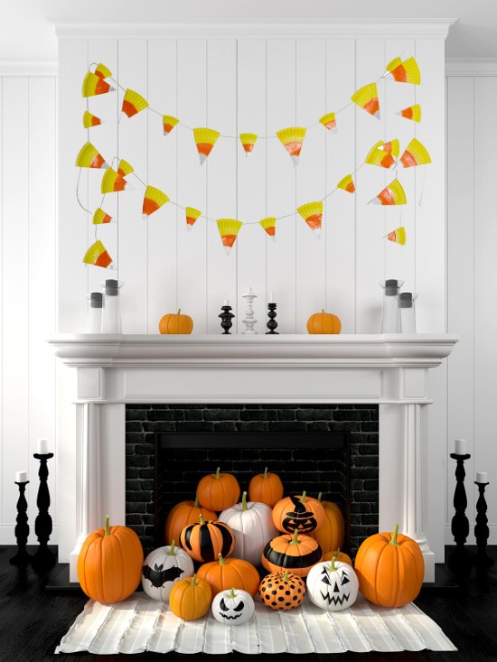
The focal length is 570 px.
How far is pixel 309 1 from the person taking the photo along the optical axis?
262 cm

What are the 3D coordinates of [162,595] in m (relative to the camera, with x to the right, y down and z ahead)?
(-0.36, 1.12, 2.39)

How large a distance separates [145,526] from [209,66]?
7.43ft

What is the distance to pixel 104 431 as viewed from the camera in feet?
8.78

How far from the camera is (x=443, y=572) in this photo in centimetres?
272

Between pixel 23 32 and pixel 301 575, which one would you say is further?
pixel 23 32

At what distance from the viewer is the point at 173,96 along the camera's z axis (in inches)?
112

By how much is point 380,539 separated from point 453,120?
2.28 metres

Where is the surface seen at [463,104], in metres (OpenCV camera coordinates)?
(1.20, -1.27, 3.17)

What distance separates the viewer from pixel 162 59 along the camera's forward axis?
283cm

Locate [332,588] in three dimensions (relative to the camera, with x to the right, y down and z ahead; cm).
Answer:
(34, 104, 229)

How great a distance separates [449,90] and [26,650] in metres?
3.35

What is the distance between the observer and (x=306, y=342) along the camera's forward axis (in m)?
2.55

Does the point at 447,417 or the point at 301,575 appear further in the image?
the point at 447,417

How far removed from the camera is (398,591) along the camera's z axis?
2.31 m

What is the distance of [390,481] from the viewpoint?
2.66 m

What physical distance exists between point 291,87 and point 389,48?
1.71ft

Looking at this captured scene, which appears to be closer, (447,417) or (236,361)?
(236,361)

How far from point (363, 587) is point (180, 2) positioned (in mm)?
2730

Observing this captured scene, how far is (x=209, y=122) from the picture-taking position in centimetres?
284

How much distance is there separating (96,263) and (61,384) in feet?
2.08
